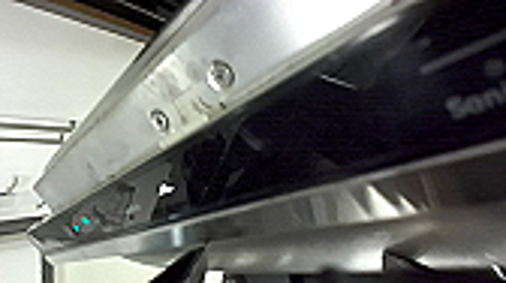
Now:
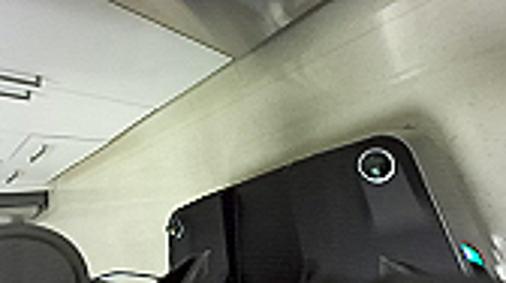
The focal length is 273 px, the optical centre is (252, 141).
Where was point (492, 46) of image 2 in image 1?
out of view
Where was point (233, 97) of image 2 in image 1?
hidden
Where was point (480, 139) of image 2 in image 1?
out of view
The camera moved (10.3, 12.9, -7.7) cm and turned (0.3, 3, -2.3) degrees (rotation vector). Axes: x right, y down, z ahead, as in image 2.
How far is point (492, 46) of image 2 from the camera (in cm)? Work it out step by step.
In image 1: out of view, so can't triangulate
Depth ≈ 58.1 cm
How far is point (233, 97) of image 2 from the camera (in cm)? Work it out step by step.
In image 1: hidden, so can't triangulate
Depth ≈ 101.9 cm
